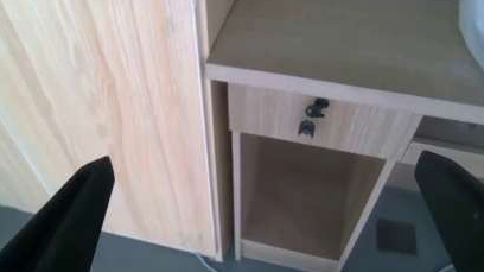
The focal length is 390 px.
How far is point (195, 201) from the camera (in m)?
0.87
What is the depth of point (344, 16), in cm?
64.6
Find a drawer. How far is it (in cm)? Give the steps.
Location: (360, 128)
Endpoints: (229, 107), (410, 137)
Size in the image = √((410 - 229)² + (137 - 107)²) = 183 px
Real size ≈ 29.3 cm
Distance = focal length × real size / size in the image = 390 × 29.3 / 183 = 62.4 cm
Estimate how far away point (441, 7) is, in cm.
66.1
